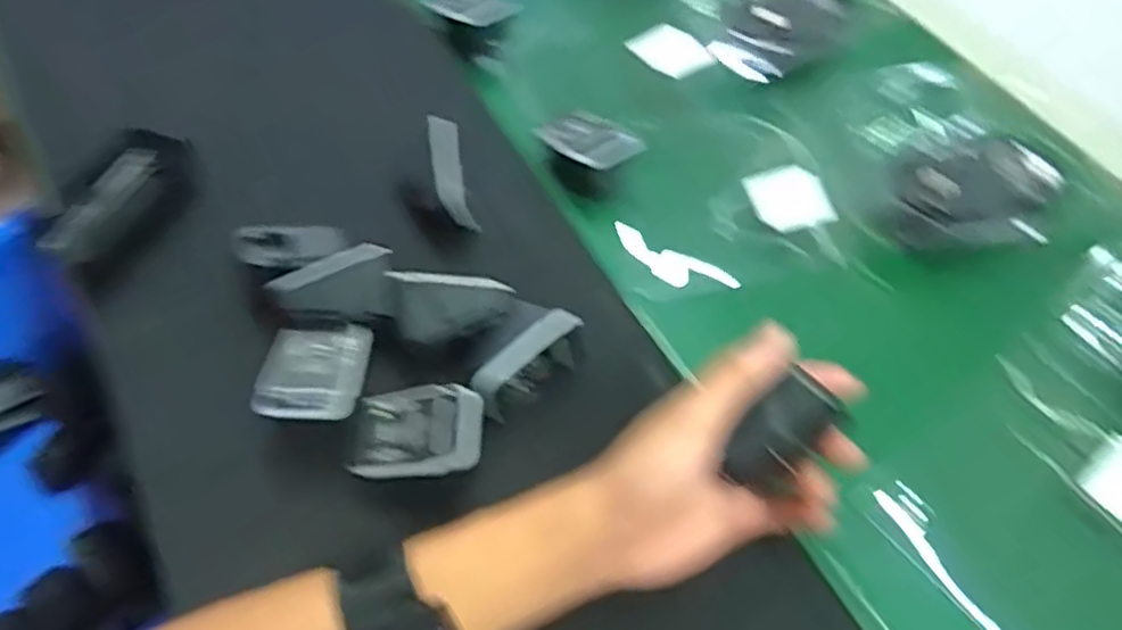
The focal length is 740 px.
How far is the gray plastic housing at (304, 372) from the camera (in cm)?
40.9
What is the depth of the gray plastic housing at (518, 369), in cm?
42.0
